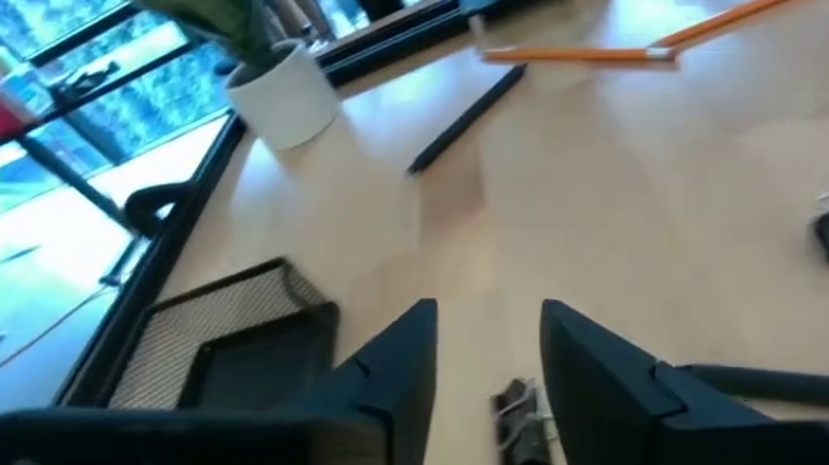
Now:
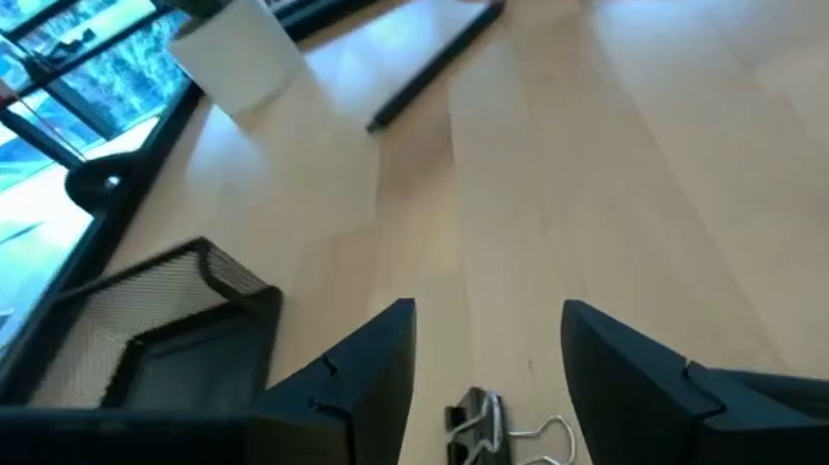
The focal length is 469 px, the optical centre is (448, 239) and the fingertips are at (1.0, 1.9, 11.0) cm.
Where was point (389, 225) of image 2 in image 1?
[433, 253]
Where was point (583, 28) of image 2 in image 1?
[593, 93]
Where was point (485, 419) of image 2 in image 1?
[526, 403]
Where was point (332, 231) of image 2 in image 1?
[380, 256]
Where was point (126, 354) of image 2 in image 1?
[196, 359]
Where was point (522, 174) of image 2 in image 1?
[546, 214]
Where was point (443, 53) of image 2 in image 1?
[474, 109]
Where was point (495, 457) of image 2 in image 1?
[536, 431]
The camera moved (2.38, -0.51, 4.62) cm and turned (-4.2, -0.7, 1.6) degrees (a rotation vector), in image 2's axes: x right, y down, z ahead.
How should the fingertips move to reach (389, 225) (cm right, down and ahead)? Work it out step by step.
Same point in image 1: (433, 253)
Lens distortion: small
With the camera's turn undone = (433, 253) rotated by (4.2, 0.7, -1.6) degrees = (439, 219)
Disparity in x = 439 - 389 = 50 px
Pixels from centre = 439 - 448 = -9 px
Depth = (focal length · move right - pixels from centre · move ahead) / disparity = (469 · 2.38 - (-9) · 4.62) / 50 = (1116.22 - (-41.58)) / 50 = 1157.8 / 50 = 23.2 cm
Right of the camera = (x - centre x) · depth / focal length = (389 - 448) · 23.2 / 469 = -2.9 cm
Down from the camera = (y - centre y) · depth / focal length = (225 - 239) · 23.2 / 469 = -0.7 cm
From the fingertips = (right, down, depth) - fingertips = (-2.9, -0.7, 23.2) - (1.0, 1.9, 11.0) = (-3.9, -2.6, 12.2) cm
Between the fingers? no
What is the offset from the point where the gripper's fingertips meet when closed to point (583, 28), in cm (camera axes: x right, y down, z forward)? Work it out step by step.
Same point in image 1: (593, 93)
Lens distortion: small, but the point shifts too little to triangulate reliably
Depth by eye ≈ 27.9 cm
Right of the camera ≈ 8.1 cm
Down from the camera ≈ -12.7 cm
From the fingertips = (right, down, depth) - fingertips = (8.1, -12.7, 27.9) - (1.0, 1.9, 11.0) = (7.1, -14.6, 16.9) cm
Between the fingers? no
